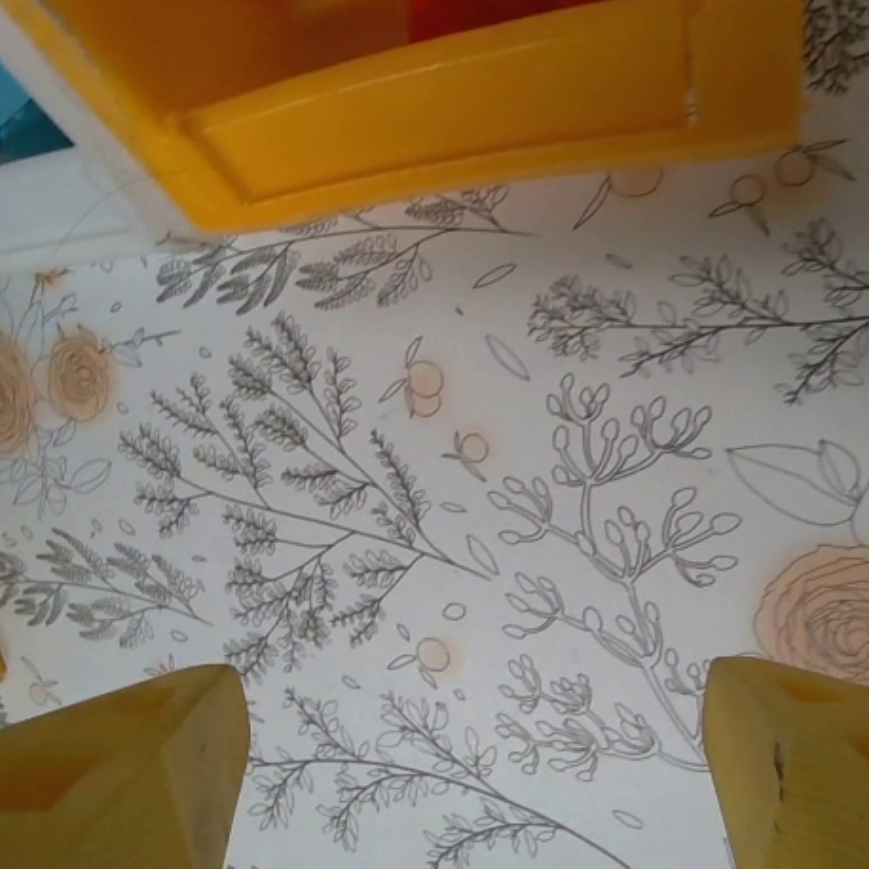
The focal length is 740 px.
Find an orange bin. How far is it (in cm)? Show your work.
Position in the image: (277, 99)
Endpoints: (80, 95), (799, 95)
Apparent size = 799 - 80 = 719 px
Real size: about 12.2 cm
Depth = focal length * real size / apparent size = 740 * 12.2 / 719 = 12.6 cm
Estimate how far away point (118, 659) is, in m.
0.24
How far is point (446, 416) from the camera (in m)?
0.18
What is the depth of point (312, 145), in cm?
13.6
